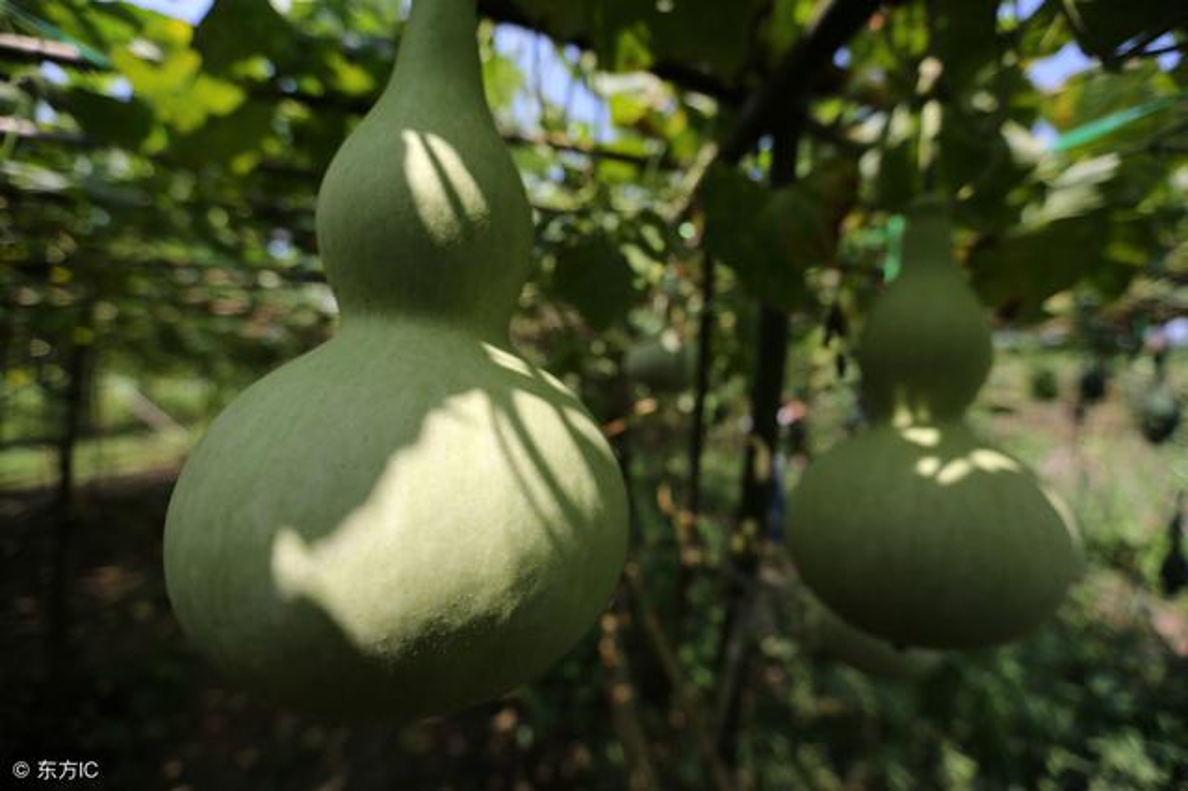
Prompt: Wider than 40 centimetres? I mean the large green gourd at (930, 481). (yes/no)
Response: no

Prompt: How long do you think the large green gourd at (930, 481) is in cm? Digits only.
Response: 30.6

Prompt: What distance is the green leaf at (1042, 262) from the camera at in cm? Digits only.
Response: 69.6

